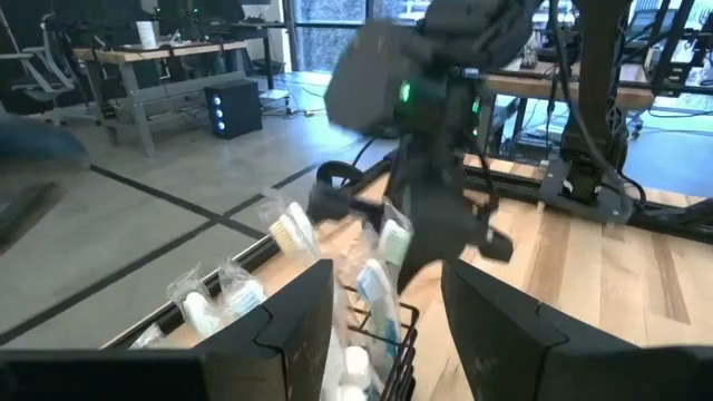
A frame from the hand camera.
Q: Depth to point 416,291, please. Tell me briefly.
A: From the viewpoint of this photo, point 416,291 is 44.9cm away.
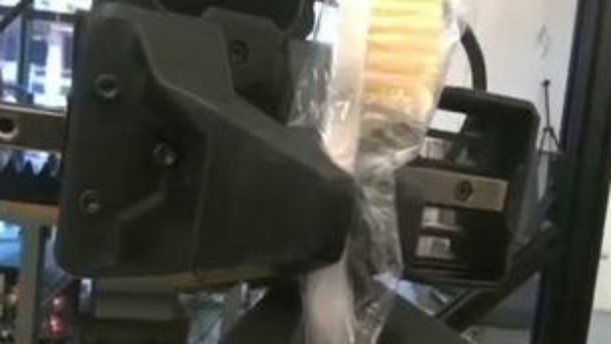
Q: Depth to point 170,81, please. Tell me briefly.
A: From the viewpoint of this photo, point 170,81 is 12.8cm away.
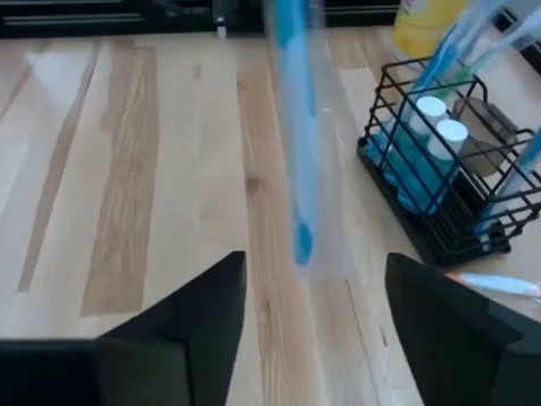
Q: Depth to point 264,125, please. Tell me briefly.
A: From the viewpoint of this photo, point 264,125 is 41.1cm away.
